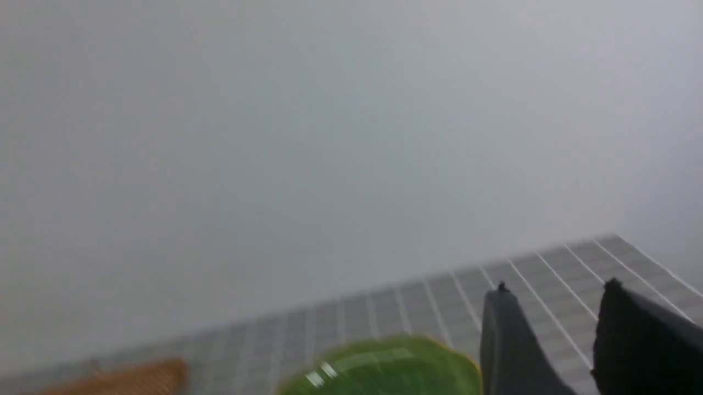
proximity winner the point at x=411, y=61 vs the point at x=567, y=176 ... the point at x=411, y=61
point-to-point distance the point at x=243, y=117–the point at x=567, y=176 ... 491mm
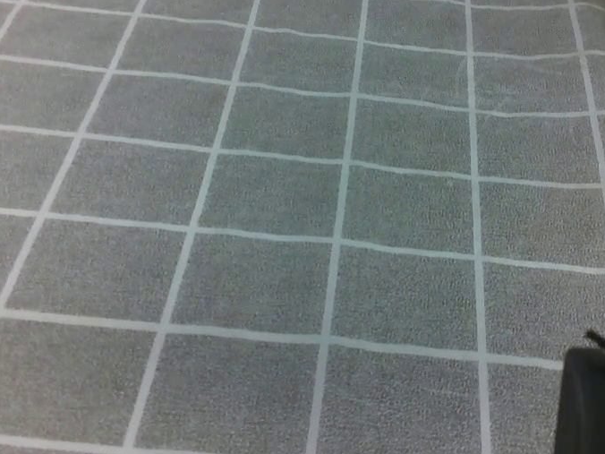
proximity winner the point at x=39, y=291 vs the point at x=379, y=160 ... the point at x=39, y=291
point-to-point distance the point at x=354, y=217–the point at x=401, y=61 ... 93mm
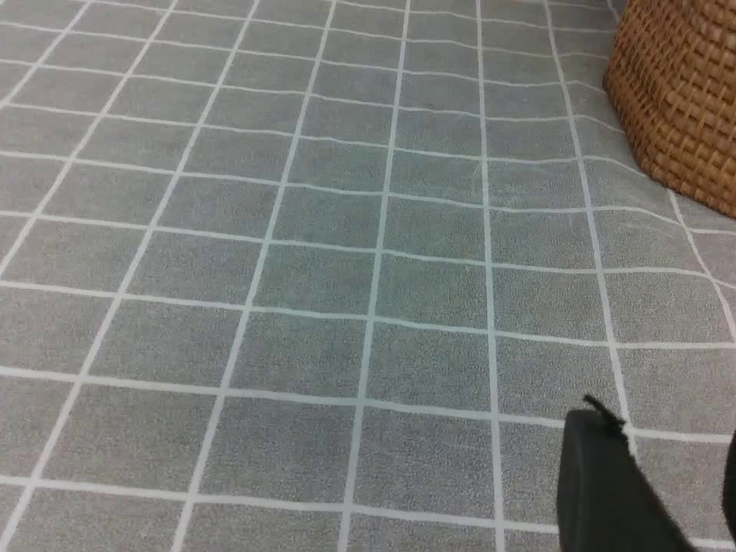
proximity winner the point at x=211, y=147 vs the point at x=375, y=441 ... the point at x=375, y=441
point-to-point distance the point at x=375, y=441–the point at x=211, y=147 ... 171mm
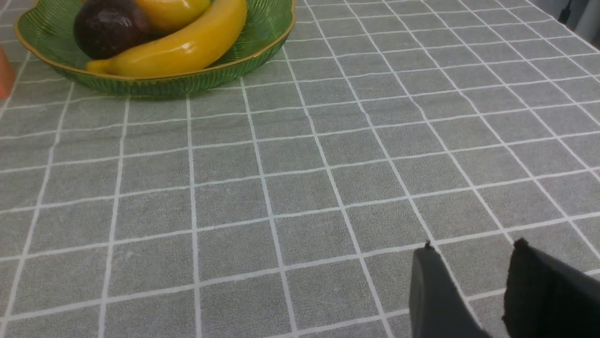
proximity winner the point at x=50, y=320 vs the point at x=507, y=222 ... the point at x=50, y=320
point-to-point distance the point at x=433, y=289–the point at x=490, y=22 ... 483mm
